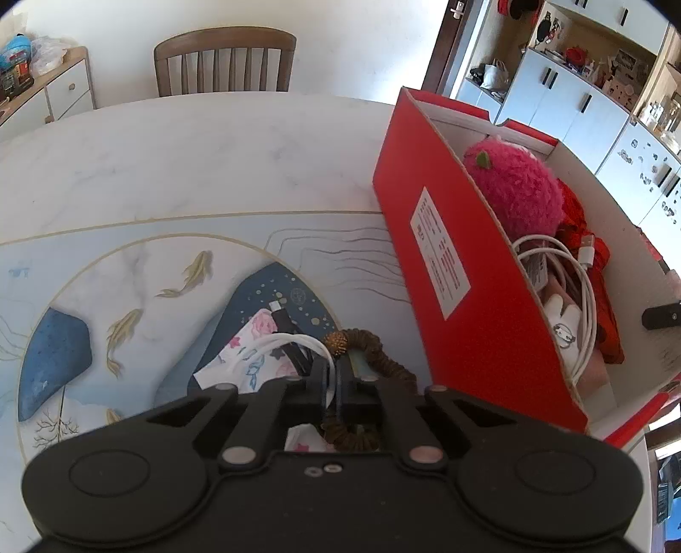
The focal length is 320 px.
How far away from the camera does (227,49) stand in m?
0.750

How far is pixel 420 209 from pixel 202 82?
1.001 metres

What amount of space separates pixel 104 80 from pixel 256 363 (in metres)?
1.232

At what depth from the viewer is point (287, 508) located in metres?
0.046

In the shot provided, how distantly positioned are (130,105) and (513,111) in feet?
8.018

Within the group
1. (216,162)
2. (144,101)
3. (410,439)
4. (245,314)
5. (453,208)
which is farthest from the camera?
(144,101)

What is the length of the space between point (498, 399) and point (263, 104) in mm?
442

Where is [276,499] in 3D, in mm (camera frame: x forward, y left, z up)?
(48, 10, -38)

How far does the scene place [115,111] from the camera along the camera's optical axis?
0.349 metres

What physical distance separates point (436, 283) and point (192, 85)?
3.440ft

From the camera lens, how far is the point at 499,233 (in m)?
0.123

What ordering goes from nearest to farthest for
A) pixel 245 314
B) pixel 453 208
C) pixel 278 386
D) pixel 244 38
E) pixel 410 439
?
pixel 410 439 < pixel 278 386 < pixel 453 208 < pixel 245 314 < pixel 244 38

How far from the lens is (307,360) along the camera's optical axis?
0.594 ft

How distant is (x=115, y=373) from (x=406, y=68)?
4.199 feet

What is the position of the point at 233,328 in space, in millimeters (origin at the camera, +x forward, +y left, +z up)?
(195, 64, -24)

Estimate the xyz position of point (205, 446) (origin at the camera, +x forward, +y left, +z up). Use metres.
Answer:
(0.066, 0.031, -0.038)

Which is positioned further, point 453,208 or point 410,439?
point 453,208

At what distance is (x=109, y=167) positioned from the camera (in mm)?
270

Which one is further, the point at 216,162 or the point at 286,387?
the point at 216,162

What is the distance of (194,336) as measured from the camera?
0.187m

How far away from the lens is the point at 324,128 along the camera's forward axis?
0.364 meters

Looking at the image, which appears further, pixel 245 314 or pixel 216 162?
pixel 216 162

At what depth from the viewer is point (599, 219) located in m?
0.227
